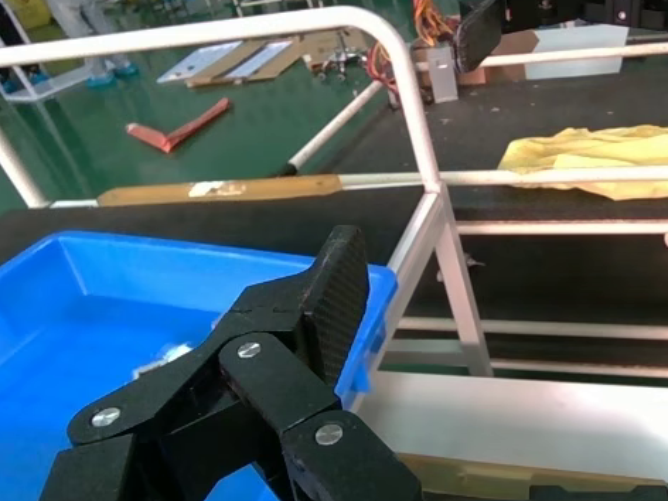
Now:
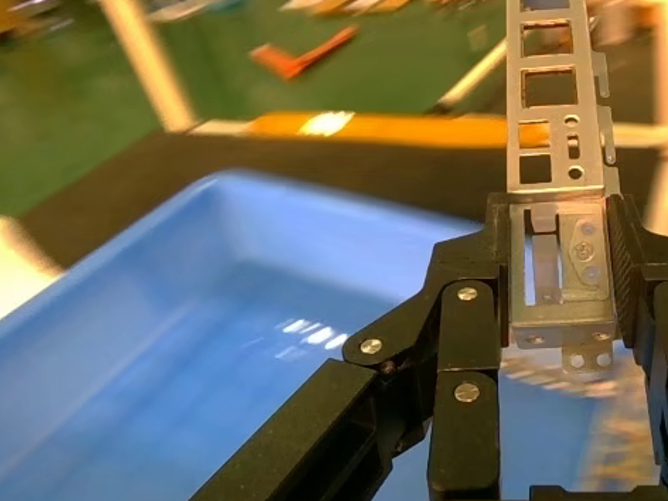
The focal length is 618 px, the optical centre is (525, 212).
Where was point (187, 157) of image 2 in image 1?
[39, 226]
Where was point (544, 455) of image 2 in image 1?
hidden
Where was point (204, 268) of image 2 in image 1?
[51, 305]
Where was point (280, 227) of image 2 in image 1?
[111, 268]
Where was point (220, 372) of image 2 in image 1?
[62, 372]
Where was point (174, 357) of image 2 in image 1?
[26, 367]
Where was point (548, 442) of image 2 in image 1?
hidden
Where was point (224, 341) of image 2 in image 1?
[66, 353]
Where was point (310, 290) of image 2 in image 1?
[136, 312]
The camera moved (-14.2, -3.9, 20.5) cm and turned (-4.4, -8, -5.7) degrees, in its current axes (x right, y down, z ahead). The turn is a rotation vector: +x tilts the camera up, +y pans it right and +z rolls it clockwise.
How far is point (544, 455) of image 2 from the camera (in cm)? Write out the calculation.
In image 1: hidden, so can't triangulate
Depth ~ 33.5 cm
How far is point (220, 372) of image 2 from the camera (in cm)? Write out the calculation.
In image 1: (62, 372)
Lens distortion: small
Corrected for the turn = (62, 372) rotated by (4.4, 8, 5.7) degrees = (180, 273)
Parallax in y = 273 - 372 = -99 px
Pixels from centre = 273 - 212 = 61 px
Depth = (focal length * move down - pixels from centre * move ahead) / parallax = (618 * (-3.9) - 61 * 20.5) / (-99) = (-2410.2 - 1250.5) / (-99) = -3660.7 / (-99) = 37.0 cm
